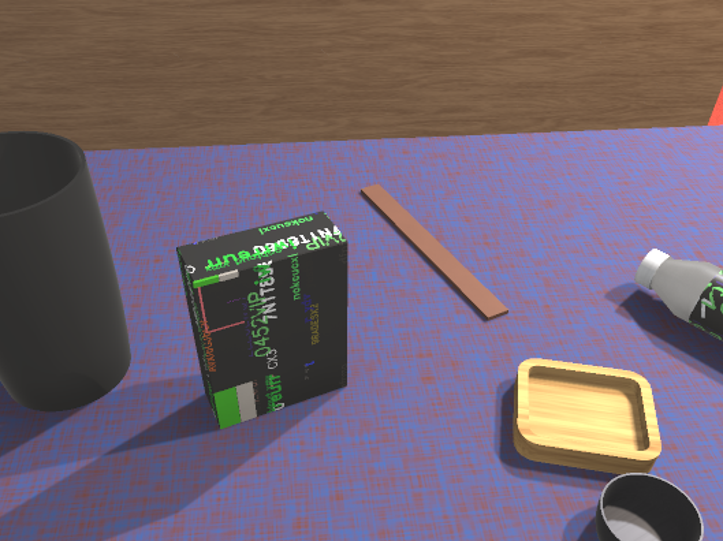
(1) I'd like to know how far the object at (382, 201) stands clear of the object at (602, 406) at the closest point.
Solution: 6.0 cm
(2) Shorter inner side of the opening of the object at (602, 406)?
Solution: 6.2 cm
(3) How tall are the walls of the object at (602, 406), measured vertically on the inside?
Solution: 1.0 cm
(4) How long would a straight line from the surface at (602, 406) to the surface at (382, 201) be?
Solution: 29.1 cm
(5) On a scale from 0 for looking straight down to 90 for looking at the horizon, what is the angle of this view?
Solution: 52°
